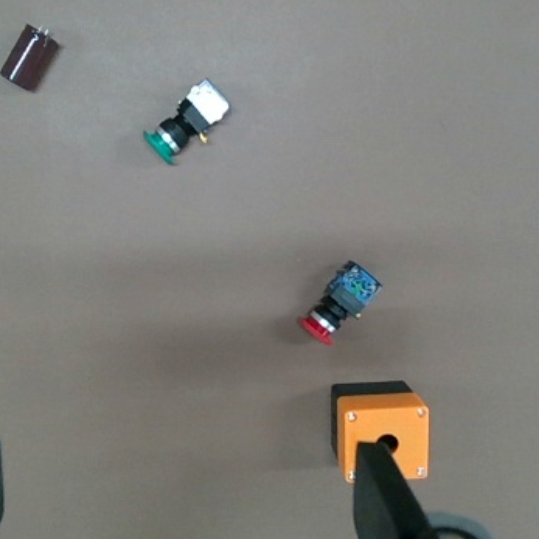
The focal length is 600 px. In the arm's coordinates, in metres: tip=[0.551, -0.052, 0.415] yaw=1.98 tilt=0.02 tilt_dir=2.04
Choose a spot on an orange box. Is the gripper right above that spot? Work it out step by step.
Orange box: at (385, 412)
Spot straight below the gripper: (200, 248)
Error right in the picture ≈ 0.166 m
Error up in the picture ≈ -0.143 m
Picture right, in the arm's axes = (cos(yaw), sin(yaw)) = (cos(1.98), sin(1.98)) = (-0.398, 0.917)
Picture up, in the arm's axes = (-sin(yaw), cos(yaw)) = (-0.917, -0.398)
Move = error right * picture right + error up * picture up = 0.166 * (-0.398, 0.917) + (-0.143) * (-0.917, -0.398) = (0.065, 0.209) m
New position = tip + move = (0.551, -0.052) + (0.065, 0.209) = (0.616, 0.157) m
Length of the move = sqrt(0.065^2 + 0.209^2) = 0.219 m
Lined up (within 0.02 m)? 0.219 >= 0.02, so no
